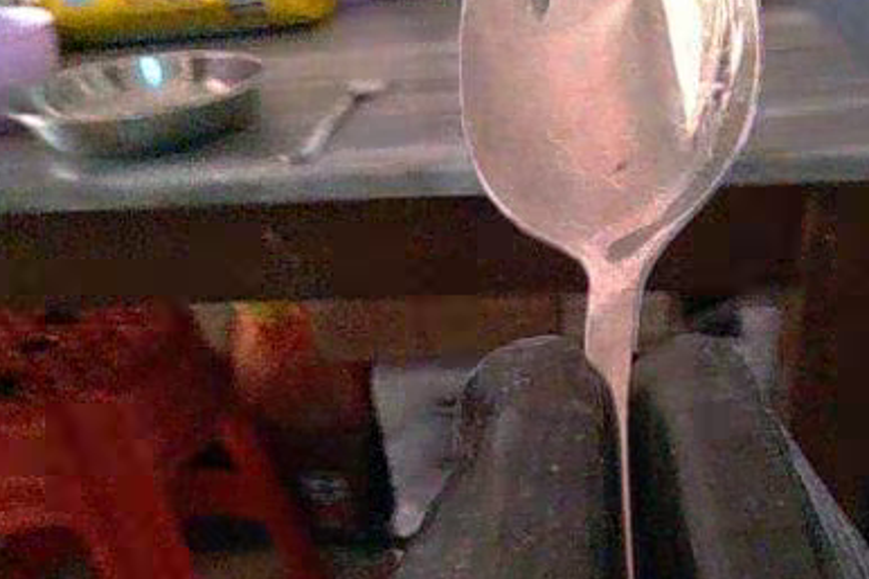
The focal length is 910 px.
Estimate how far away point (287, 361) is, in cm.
109.1
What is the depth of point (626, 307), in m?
0.11
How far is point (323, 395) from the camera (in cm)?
111.2
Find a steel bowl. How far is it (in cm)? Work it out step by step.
Location: (167, 118)
Edge pixels: (12, 118), (256, 91)
Apparent size = √((256 - 12)² + (118 - 91)²) = 245 px
Physical size ≈ 13.4 cm
Depth = focal length × physical size / apparent size = 910 × 13.4 / 245 = 49.8 cm
